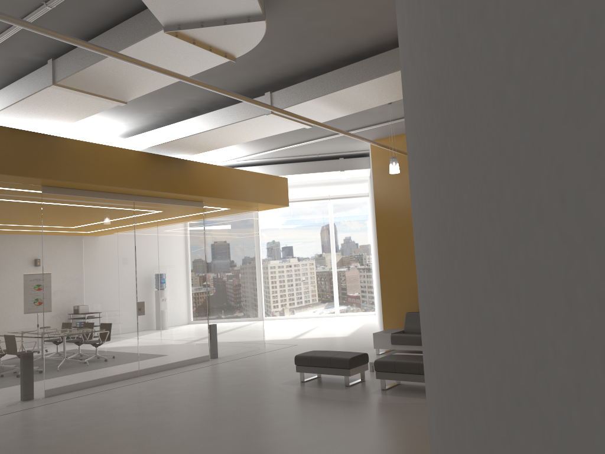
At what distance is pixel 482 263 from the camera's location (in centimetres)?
149

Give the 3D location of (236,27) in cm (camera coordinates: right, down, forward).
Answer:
(-66, -197, 517)

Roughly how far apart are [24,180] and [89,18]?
3.30 m

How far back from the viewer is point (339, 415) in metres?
6.07

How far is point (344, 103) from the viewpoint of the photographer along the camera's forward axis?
7.46 m

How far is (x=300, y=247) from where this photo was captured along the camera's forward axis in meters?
19.8

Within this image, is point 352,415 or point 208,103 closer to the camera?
point 352,415

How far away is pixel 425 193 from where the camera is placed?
2.68 metres

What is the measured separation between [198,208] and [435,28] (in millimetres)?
9310

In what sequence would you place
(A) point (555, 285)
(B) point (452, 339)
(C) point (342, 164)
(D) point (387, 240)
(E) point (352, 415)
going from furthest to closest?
(C) point (342, 164) → (D) point (387, 240) → (E) point (352, 415) → (B) point (452, 339) → (A) point (555, 285)

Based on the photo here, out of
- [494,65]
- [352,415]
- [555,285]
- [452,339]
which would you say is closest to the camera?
[555,285]

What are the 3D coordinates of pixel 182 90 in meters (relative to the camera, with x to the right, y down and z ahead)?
(-1.81, -2.05, 7.89)

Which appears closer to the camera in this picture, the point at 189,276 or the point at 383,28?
the point at 383,28

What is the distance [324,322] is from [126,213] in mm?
9574

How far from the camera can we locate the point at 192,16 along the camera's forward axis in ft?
16.1

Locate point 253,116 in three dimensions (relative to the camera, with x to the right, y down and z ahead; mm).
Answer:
(-739, -1651, 7849)

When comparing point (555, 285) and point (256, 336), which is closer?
point (555, 285)

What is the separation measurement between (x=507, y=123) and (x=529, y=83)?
0.17 meters

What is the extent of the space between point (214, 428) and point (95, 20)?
4644 millimetres

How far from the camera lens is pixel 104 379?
8.84 meters

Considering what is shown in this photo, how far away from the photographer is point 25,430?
245 inches

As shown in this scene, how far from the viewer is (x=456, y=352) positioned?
80.9 inches

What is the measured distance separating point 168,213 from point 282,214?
986 centimetres
